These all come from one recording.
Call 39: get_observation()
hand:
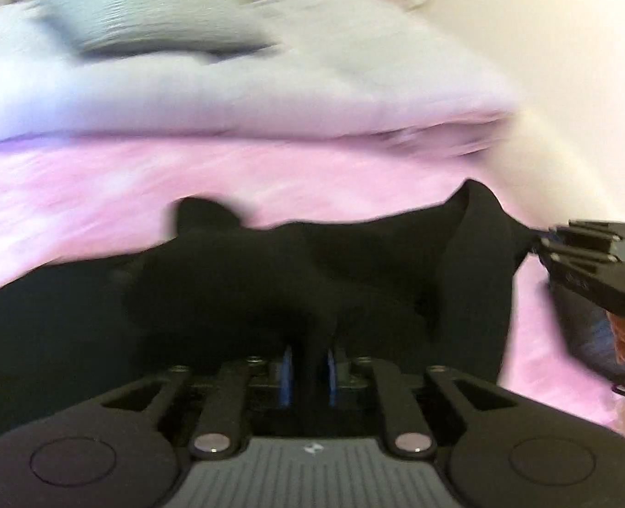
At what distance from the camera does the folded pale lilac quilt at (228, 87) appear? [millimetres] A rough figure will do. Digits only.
458
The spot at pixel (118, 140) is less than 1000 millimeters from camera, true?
yep
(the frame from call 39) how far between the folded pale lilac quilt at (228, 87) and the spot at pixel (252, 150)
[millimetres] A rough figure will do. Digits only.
110
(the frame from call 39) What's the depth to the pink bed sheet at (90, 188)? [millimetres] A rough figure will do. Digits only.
341
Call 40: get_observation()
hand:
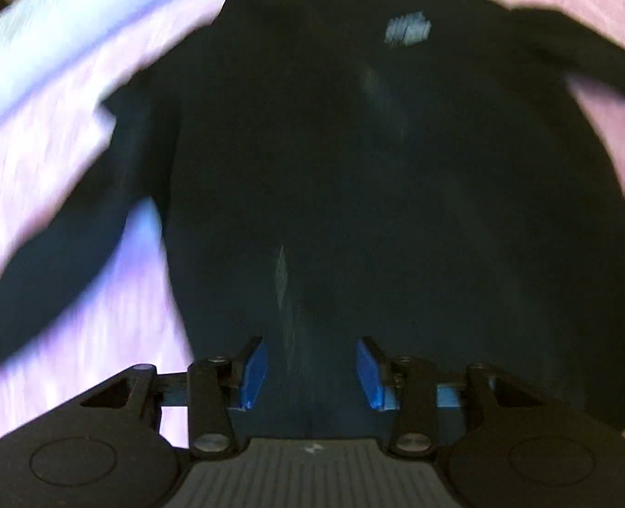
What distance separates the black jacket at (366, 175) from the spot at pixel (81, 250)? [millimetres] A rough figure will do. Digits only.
266
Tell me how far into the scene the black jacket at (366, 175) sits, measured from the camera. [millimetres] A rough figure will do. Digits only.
263
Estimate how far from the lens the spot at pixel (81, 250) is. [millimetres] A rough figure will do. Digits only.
274
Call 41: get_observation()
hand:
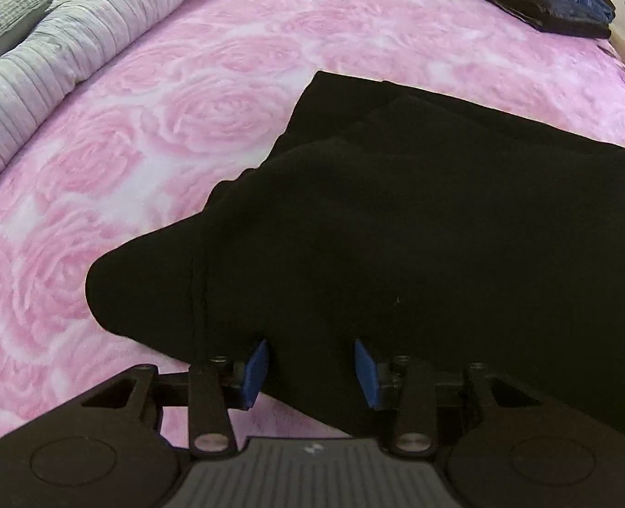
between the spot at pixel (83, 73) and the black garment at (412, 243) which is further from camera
spot at pixel (83, 73)
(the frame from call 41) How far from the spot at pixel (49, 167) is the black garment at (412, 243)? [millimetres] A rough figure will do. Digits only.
362
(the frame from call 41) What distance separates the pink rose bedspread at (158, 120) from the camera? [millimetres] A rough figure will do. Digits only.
303
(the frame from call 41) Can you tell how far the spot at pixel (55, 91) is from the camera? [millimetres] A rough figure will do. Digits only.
286
